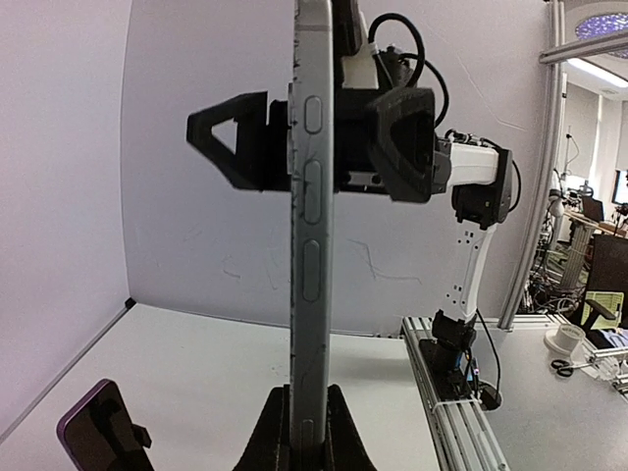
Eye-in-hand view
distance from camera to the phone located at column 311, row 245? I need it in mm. The depth is 58 mm.
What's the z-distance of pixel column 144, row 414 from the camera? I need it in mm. Around 470 mm.
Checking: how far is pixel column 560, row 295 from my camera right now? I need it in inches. It's 90.6 in away.
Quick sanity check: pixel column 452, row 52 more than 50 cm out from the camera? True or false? True.
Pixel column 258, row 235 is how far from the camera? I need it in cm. 77.6 cm or so.
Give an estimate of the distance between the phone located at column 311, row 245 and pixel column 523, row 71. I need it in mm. Somewhere around 869 mm.
